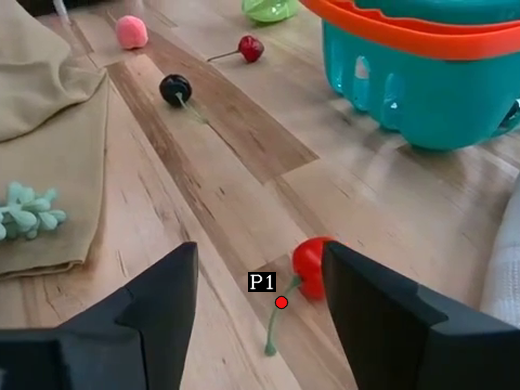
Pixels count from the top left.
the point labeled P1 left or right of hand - Right.
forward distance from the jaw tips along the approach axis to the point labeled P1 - 3 cm.
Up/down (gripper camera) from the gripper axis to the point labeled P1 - Down.
